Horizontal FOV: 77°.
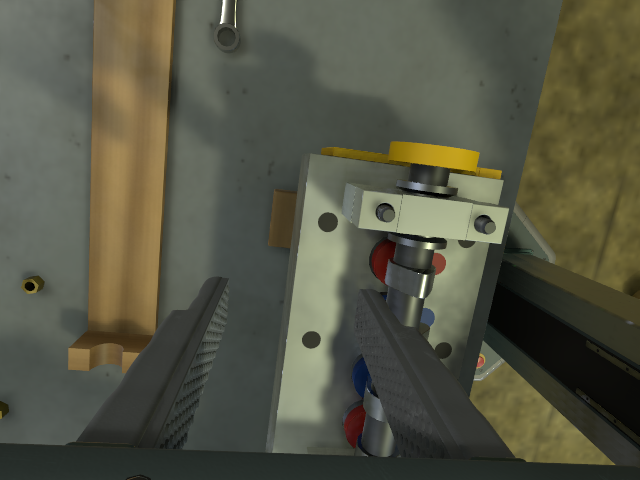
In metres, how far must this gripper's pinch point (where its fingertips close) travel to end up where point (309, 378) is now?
0.10

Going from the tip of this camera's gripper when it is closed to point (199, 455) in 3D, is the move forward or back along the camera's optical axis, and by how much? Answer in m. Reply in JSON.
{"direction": "back", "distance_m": 0.136}

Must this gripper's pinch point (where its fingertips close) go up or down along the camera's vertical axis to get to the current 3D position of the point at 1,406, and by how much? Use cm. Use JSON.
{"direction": "down", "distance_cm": 12.4}

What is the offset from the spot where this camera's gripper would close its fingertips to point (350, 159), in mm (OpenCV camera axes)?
(33, -84, 48)

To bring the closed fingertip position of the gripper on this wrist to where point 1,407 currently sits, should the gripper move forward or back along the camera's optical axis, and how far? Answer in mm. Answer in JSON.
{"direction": "forward", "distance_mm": 174}

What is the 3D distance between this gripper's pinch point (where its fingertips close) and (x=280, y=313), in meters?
0.19

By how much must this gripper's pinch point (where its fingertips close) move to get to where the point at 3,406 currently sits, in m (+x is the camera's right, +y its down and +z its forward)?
(-0.286, 0.125, 0.176)

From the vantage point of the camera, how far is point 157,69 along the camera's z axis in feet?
1.07

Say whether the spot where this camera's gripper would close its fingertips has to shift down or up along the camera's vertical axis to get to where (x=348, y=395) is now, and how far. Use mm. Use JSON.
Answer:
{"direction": "down", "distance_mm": 79}

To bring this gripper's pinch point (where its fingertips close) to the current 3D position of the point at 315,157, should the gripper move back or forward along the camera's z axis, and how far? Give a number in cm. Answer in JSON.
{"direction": "forward", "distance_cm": 4.6}

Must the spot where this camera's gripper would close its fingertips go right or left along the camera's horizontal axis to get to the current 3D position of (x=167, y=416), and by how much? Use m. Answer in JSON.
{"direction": "left", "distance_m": 0.022}

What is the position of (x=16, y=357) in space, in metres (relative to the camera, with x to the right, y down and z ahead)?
(-0.284, 0.110, 0.376)

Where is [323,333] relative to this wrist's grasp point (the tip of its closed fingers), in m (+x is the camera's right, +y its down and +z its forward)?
(0.016, 0.031, 0.072)

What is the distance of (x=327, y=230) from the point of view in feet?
0.86

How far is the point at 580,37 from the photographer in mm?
1228

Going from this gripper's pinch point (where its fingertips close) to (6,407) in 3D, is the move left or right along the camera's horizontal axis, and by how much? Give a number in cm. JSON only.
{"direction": "left", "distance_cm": 28.5}

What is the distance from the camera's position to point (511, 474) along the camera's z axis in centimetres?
7.3
